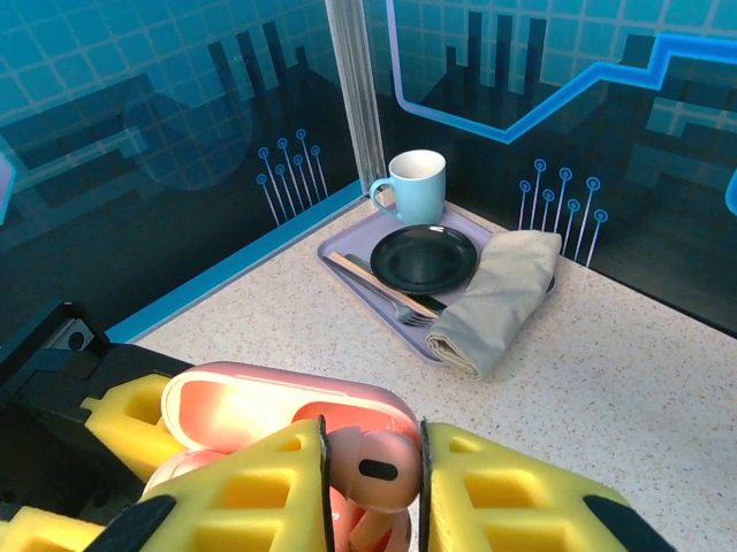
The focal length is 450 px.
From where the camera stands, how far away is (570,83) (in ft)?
1.644

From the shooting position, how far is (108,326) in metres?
0.680

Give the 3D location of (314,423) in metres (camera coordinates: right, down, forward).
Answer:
(-0.011, 0.028, 0.088)

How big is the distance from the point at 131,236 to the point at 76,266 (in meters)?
0.081

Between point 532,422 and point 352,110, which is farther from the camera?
point 352,110

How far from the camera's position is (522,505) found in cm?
7.0

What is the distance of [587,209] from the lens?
0.571 metres

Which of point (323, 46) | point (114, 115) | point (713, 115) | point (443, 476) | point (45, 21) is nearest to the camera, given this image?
point (443, 476)

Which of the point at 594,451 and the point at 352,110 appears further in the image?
the point at 352,110

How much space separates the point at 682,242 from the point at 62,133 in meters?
0.730

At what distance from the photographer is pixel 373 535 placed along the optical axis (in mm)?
95

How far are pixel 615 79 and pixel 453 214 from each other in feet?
1.015

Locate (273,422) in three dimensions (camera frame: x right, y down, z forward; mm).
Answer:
(-22, 32, 101)

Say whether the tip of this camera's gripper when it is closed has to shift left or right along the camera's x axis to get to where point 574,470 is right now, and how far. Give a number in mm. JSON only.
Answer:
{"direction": "right", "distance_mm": 194}

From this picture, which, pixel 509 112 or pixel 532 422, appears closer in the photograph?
pixel 532 422

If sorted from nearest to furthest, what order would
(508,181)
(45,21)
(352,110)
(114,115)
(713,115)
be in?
(713,115)
(45,21)
(114,115)
(508,181)
(352,110)

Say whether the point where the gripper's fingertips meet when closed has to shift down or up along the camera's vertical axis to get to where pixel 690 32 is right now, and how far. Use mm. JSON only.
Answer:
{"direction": "up", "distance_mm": 255}

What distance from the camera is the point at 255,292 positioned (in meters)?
0.675

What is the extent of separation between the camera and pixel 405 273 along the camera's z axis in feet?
2.098

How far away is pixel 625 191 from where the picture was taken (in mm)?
518

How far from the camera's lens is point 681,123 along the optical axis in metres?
0.438

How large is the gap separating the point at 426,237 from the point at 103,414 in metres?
0.594

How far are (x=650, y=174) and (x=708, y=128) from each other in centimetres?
7.2

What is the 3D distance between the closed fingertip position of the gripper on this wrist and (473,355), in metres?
0.402

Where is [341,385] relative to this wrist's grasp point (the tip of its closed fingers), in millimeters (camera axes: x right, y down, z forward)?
(-8, -12, 5)

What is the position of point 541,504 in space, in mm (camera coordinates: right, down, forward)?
(24, 31, 62)

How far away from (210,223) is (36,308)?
0.261 meters
